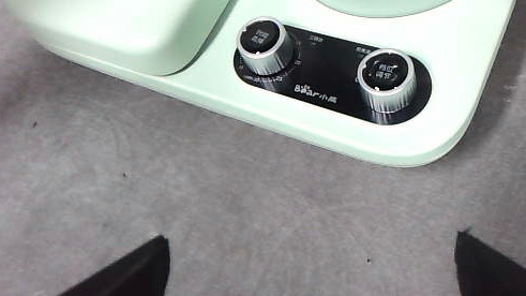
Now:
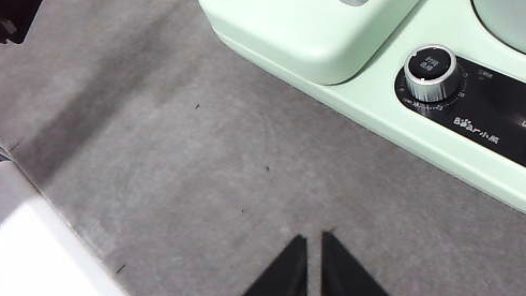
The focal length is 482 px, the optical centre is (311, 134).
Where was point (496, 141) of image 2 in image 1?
[335, 100]
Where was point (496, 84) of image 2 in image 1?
[327, 46]
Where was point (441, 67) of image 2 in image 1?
[271, 38]
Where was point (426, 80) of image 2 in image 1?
[260, 54]
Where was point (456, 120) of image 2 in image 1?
[297, 88]
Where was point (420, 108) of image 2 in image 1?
[262, 83]
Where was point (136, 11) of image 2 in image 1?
out of view
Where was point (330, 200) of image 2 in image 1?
[195, 192]
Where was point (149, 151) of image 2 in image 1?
out of view
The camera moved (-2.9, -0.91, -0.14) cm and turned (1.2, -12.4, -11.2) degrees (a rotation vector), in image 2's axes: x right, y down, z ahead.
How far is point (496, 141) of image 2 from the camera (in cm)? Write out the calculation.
Match in image 1: (335, 100)
Lens distortion: small
Corrected for the turn = (335, 100) rotated by (-1.2, 12.4, 11.2) degrees = (447, 125)
Parallax in x = 447 - 496 = -49 px
Pixels from centre = 447 - 311 = 136 px
Depth = (focal length × move right - pixels from centre × move ahead) / parallax = (482 × (-2.9) - 136 × (-0.14)) / (-49) = (-1397.8 - (-19.04)) / (-49) = -1378.76 / (-49) = 28.1 cm
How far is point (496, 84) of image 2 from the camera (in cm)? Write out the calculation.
Match in image 1: (327, 46)
Lens distortion: small
Corrected for the turn = (327, 46) rotated by (-1.2, 12.4, 11.2) degrees = (450, 69)
Parallax in x = 450 - 496 = -46 px
Pixels from centre = 450 - 311 = 139 px
Depth = (focal length × move right - pixels from centre × move ahead) / parallax = (482 × (-2.9) - 139 × (-0.14)) / (-46) = (-1397.8 - (-19.46)) / (-46) = -1378.34 / (-46) = 30.0 cm
